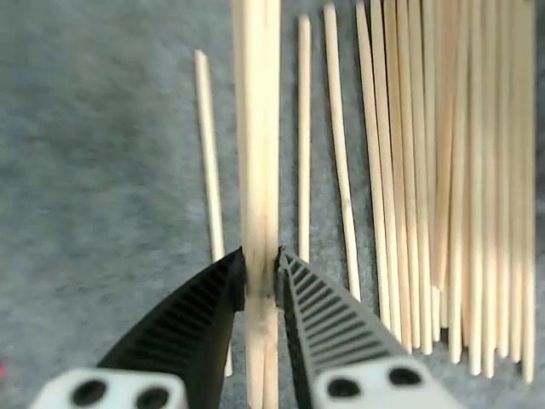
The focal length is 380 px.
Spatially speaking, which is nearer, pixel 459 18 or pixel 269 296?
pixel 269 296

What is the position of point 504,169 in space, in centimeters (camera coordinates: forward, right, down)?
(18.9, 11.4, -1.6)

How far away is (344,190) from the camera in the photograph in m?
0.208

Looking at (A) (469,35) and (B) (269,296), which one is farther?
(A) (469,35)

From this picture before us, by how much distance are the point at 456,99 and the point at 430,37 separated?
0.102ft

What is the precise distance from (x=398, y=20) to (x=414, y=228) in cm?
10.4

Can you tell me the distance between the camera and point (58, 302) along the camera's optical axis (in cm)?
26.7

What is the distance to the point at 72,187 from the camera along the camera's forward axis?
0.800ft

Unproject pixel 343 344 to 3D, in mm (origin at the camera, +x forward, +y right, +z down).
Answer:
(87, 16, 32)

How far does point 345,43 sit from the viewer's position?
19.2 cm

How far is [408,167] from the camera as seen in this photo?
19.8cm

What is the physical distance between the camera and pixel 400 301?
216 millimetres

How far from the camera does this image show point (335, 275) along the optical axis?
223mm

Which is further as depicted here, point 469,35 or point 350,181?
point 350,181

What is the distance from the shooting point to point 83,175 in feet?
0.788

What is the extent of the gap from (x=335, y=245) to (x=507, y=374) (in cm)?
11.9

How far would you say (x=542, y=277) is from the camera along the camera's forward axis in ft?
0.659

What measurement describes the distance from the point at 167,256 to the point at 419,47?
0.183 metres

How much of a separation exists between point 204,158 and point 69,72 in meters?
0.094

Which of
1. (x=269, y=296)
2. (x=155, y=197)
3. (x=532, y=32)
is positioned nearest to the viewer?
(x=269, y=296)

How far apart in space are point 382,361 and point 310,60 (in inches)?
6.19

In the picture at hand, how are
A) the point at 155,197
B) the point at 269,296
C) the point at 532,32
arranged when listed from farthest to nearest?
the point at 155,197 > the point at 532,32 > the point at 269,296

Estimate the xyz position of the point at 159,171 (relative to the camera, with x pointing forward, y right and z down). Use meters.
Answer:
(0.229, -0.067, -0.019)
